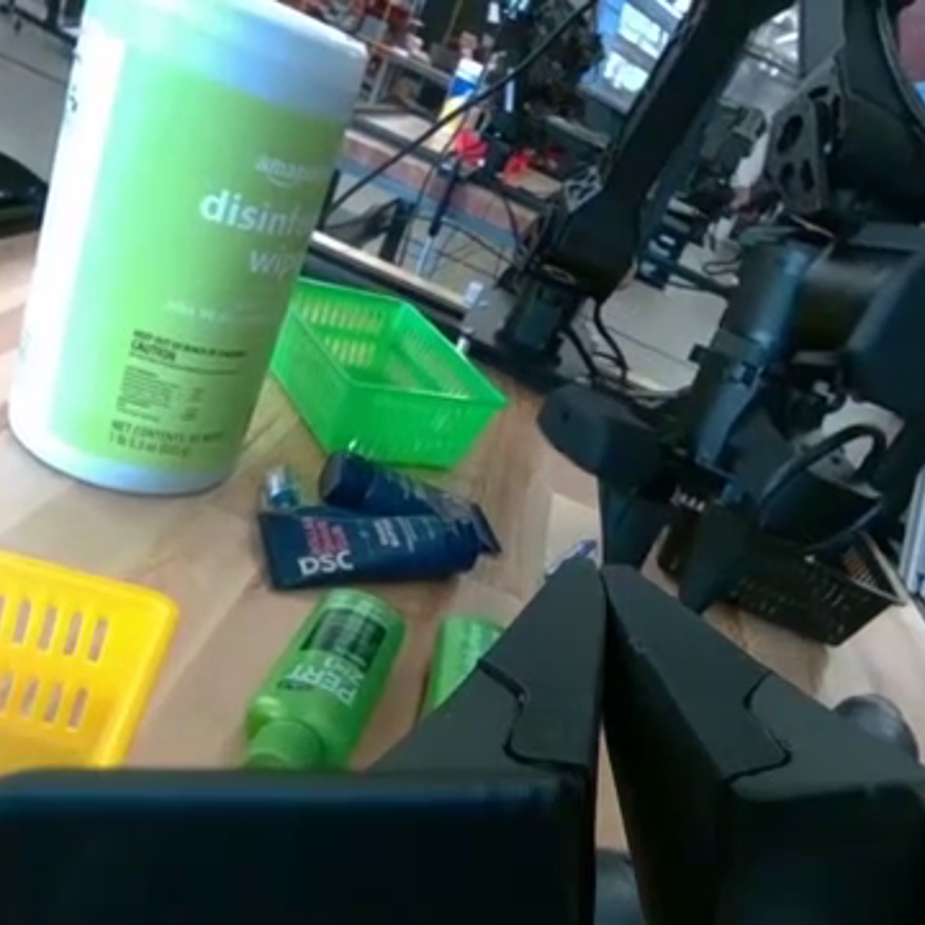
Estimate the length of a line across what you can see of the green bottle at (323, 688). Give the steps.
True size ≈ 3.8 cm
Edges: (276, 664), (370, 712)
Size in pixels = sqrt((370 - 276)^2 + (712 - 664)^2) = 106 px
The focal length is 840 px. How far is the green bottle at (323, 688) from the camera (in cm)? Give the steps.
Distance = focal length * true size / size in pixels = 840 * 3.8 / 106 = 30.1 cm
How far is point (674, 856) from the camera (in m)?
0.071
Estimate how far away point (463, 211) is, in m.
1.859
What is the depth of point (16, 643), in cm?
24.6
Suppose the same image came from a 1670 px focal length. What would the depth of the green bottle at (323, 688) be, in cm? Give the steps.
Distance = focal length * true size / size in pixels = 1670 * 3.8 / 106 = 59.9 cm
